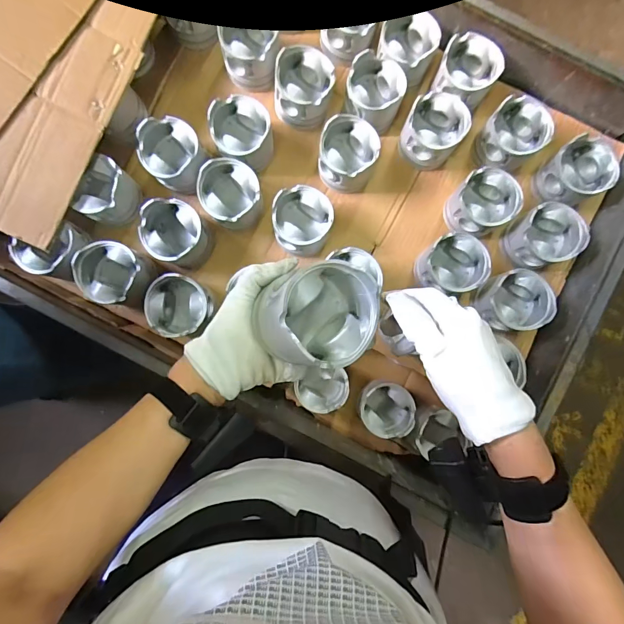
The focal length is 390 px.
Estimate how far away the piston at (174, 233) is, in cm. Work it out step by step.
Edge pixels: (137, 234), (210, 234)
Physical size ≈ 11.5 cm
Apparent size = 210 - 137 = 73 px
Distance = focal length * physical size / apparent size = 390 * 11.5 / 73 = 61.4 cm
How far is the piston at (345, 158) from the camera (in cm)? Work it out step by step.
Edge pixels: (349, 114), (349, 193)
Physical size ≈ 12.8 cm
Apparent size = 193 - 114 = 79 px
Distance = focal length * physical size / apparent size = 390 * 12.8 / 79 = 63.2 cm
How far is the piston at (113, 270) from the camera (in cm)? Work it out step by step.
Edge pixels: (72, 273), (156, 273)
Physical size ≈ 12.9 cm
Apparent size = 156 - 72 = 84 px
Distance = focal length * physical size / apparent size = 390 * 12.9 / 84 = 59.9 cm
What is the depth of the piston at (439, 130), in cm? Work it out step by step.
Edge pixels: (452, 94), (416, 167)
Physical size ≈ 13.4 cm
Apparent size = sqrt((452 - 416)^2 + (167 - 94)^2) = 81 px
Distance = focal length * physical size / apparent size = 390 * 13.4 / 81 = 64.5 cm
